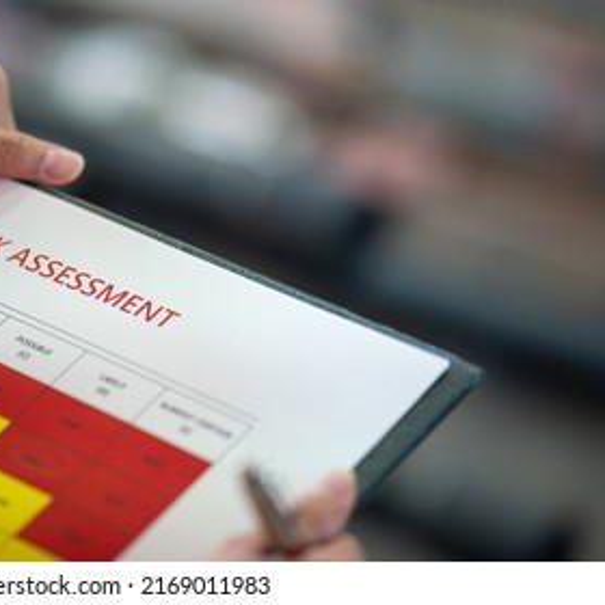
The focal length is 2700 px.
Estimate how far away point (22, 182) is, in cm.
125.9
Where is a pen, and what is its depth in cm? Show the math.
Position in the image: (271, 508)
Endpoints: (251, 465), (288, 549)
Size in the image = sqrt((288 - 251)**2 + (549 - 465)**2) = 92 px
Physical size ~ 3.6 cm
Depth = focal length * physical size / size in the image = 2700 * 3.6 / 92 = 105.7 cm
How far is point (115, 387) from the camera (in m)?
1.134
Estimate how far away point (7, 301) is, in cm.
118.3
